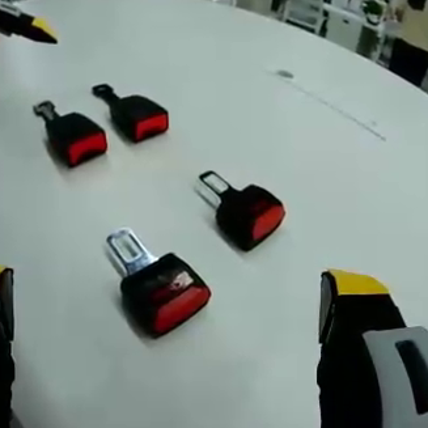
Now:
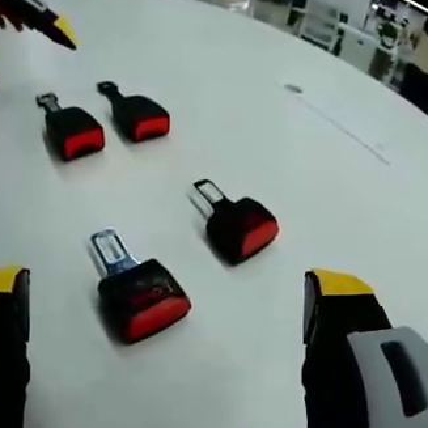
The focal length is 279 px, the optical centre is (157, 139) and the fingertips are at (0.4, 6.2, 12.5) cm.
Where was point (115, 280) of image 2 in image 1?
[136, 278]
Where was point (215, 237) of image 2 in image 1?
[225, 226]
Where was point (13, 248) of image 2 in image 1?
[30, 256]
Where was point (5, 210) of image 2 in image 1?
[17, 220]
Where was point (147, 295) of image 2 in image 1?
[168, 288]
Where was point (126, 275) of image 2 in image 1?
[145, 272]
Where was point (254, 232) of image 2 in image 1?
[262, 217]
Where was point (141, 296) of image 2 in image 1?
[163, 290]
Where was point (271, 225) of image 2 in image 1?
[278, 210]
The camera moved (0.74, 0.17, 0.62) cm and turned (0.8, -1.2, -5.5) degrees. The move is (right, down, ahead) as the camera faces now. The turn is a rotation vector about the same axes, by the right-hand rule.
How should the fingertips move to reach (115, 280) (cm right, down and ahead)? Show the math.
Match in image 1: (136, 278)
Lens distortion: significant, but it mostly cancels in the depth
With the camera's turn undone = (136, 278) rotated by (-0.8, 1.2, 5.5) degrees = (128, 280)
Shift in x = 128 − 115 = 13 px
Pixels from centre = 128 − 157 = -29 px
Depth = (focal length × move right − pixels from centre × move ahead) / shift = (279 × 0.74 − (-29) × 0.62) / 13 = (206.46 − (-17.98)) / 13 = 224.44 / 13 = 17.3 cm
Right of the camera ≈ -2.9 cm
Down from the camera ≈ 9.8 cm
Offset = (right, down, depth) − fingertips = (-2.9, 9.8, 17.3) − (0.4, 6.2, 12.5) = (-3.3, 3.6, 4.8) cm
Is that point where the fingertips would close? no
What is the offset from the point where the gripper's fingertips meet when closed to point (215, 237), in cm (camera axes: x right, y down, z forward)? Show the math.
Match in image 1: (225, 226)
Lens distortion: small
With the camera's turn undone = (225, 226) rotated by (-0.8, 1.2, 5.5) degrees = (223, 237)
Shift in x = 223 − 215 = 8 px, too small to triangulate
Depth ≈ 22.0 cm
Right of the camera ≈ 4.8 cm
Down from the camera ≈ 8.3 cm
Offset = (right, down, depth) − fingertips = (4.8, 8.3, 22.0) − (0.4, 6.2, 12.5) = (4.4, 2.1, 9.5) cm
Is that point where the fingertips would close? no
